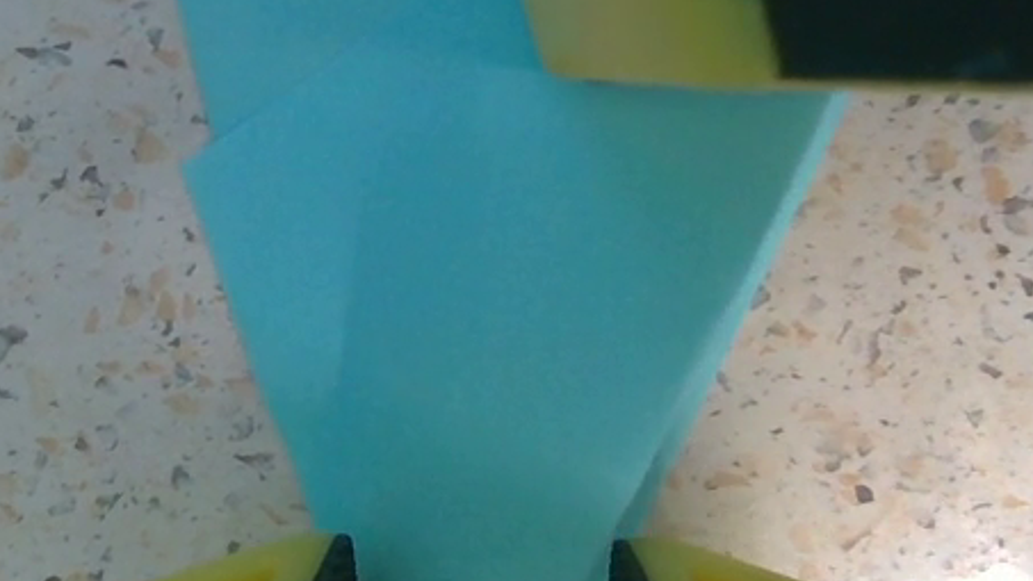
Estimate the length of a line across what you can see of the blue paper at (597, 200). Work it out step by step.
Actual size ~ 7.1 cm
Edge pixels: (219, 269), (814, 161)
Size in the image = sqrt((814 - 219)**2 + (269 - 161)**2) = 605 px
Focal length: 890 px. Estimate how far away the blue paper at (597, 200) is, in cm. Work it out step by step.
Distance = focal length * actual size / size in the image = 890 * 7.1 / 605 = 10.4 cm
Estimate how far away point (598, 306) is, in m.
0.103
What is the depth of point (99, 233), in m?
0.106
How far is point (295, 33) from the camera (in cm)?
10.7
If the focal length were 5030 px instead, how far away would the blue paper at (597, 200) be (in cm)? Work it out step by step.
Distance = focal length * actual size / size in the image = 5030 * 7.1 / 605 = 59.0 cm
